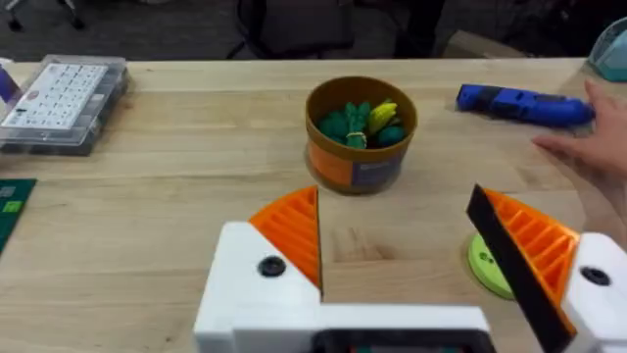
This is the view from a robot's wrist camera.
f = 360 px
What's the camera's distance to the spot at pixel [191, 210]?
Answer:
Its depth is about 0.495 meters.
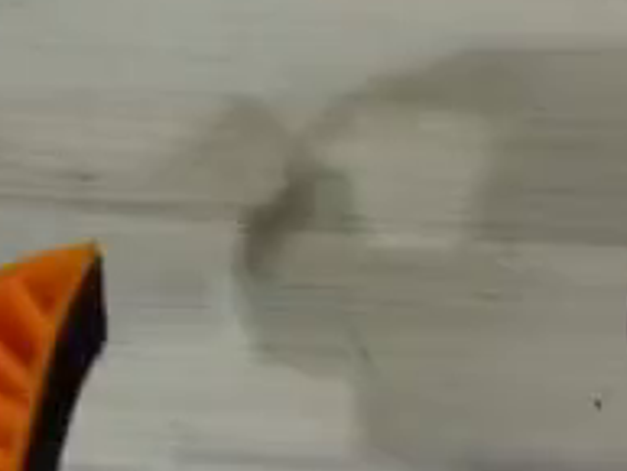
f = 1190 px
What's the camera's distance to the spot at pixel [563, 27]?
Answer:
Its depth is about 0.429 meters.
